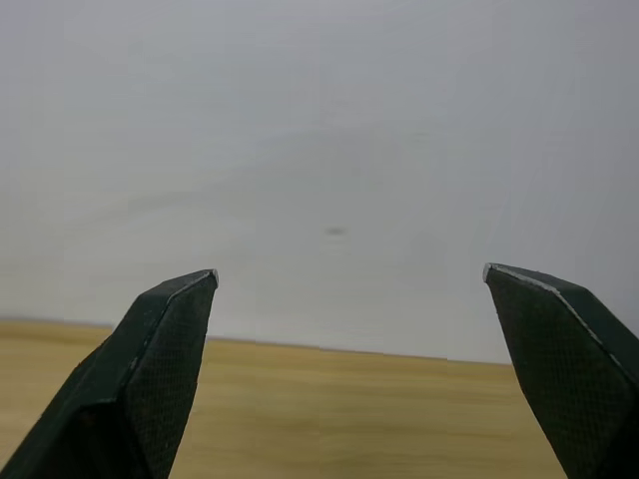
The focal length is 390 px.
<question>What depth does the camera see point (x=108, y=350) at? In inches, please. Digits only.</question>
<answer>2.5</answer>
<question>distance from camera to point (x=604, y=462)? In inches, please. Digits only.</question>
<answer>2.4</answer>
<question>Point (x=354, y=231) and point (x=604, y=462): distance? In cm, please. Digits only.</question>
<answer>19.9</answer>
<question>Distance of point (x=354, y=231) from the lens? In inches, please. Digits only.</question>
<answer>10.0</answer>
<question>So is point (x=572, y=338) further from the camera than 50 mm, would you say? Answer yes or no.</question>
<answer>yes</answer>
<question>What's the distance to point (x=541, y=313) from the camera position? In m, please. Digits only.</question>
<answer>0.077</answer>
